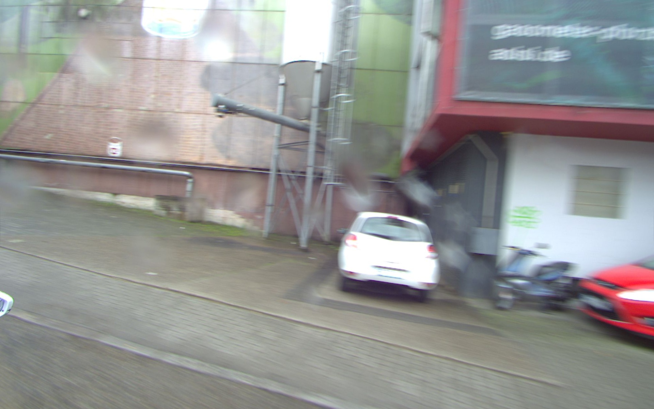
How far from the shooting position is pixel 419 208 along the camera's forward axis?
14218 mm

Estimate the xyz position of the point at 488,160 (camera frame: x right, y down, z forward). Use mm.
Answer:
(3238, -1039, 6810)

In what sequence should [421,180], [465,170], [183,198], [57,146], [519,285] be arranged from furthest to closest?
[57,146] → [183,198] → [421,180] → [465,170] → [519,285]

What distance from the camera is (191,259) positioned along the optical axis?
7.75m

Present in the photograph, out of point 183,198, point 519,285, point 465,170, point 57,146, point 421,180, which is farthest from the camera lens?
point 57,146

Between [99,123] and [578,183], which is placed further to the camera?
[99,123]

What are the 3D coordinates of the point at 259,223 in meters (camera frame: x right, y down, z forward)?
(-3.09, 0.41, 15.09)

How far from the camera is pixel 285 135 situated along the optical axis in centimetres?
1519

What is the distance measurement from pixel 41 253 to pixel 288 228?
9.36 metres

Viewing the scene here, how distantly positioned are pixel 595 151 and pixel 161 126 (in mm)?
16348

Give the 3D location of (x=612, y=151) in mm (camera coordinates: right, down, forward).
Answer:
(5625, -1183, 6648)

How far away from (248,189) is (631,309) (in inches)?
520

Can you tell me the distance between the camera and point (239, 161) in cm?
1538

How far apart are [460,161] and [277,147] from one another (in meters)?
7.31

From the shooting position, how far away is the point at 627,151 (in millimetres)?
6622

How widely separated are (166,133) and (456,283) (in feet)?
47.0

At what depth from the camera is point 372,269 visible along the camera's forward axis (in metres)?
5.75

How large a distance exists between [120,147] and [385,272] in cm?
1569

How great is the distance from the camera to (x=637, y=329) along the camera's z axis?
15.8ft

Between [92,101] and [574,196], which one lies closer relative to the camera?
[574,196]

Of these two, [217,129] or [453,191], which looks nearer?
[453,191]

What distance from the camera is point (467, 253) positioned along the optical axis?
694 centimetres

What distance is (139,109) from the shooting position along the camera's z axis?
16.0 meters
